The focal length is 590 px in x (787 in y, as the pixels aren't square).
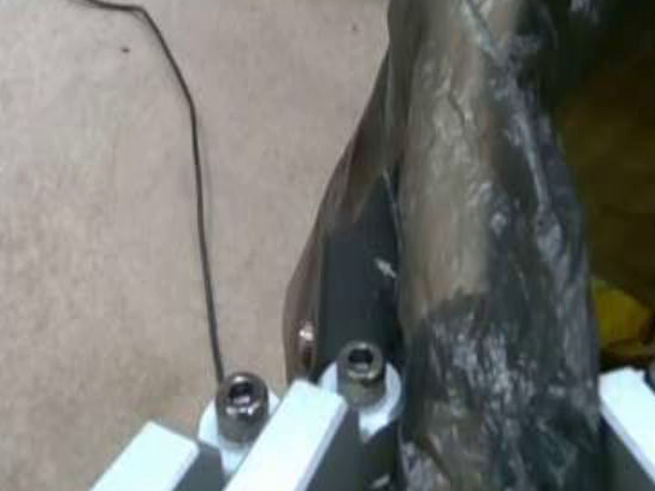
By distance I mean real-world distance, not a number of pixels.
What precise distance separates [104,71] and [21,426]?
14.78 inches

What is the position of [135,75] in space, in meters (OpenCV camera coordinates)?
(-0.249, -0.167, 0.766)

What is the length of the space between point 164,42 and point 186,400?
40.8cm

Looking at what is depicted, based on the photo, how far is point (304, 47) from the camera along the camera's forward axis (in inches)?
29.83

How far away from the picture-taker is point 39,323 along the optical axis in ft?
1.977

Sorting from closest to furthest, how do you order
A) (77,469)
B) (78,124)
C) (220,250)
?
1. (77,469)
2. (220,250)
3. (78,124)

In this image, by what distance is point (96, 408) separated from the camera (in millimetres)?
551

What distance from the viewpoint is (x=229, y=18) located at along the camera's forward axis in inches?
31.52

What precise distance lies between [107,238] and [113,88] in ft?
0.628

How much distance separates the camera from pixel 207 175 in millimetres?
673

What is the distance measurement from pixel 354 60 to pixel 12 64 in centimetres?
47.1

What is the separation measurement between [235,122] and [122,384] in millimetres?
268

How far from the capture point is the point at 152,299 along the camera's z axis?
601 mm

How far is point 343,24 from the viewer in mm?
770

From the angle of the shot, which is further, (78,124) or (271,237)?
(78,124)

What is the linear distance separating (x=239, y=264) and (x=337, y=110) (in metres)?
0.192

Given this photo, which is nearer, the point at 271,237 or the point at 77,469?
the point at 77,469

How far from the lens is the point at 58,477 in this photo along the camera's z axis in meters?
0.524

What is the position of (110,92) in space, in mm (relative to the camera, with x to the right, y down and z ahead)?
(-278, -149, 755)

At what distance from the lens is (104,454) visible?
1.738 ft

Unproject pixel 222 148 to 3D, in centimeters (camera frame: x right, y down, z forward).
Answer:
(-12.2, -8.6, 68.9)

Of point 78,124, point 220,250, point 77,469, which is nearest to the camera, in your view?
point 77,469
